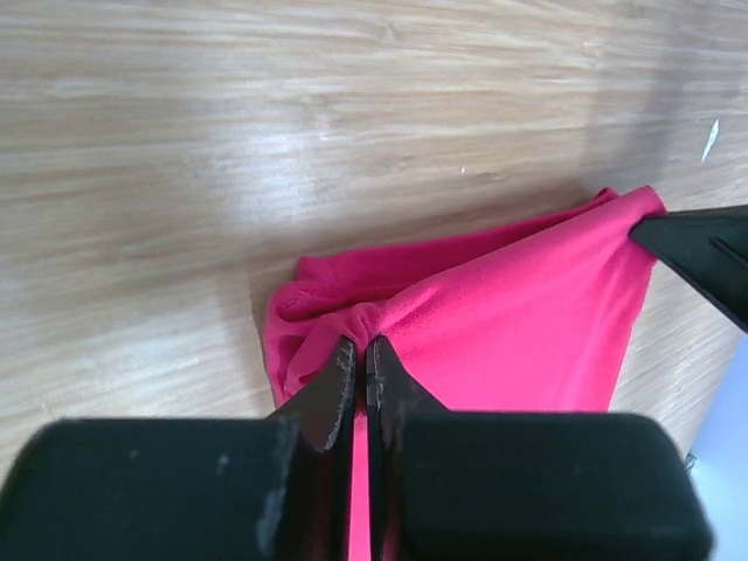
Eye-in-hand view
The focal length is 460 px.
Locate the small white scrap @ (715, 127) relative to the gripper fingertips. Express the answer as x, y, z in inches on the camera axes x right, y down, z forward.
(9.6, -5.0, 6.7)
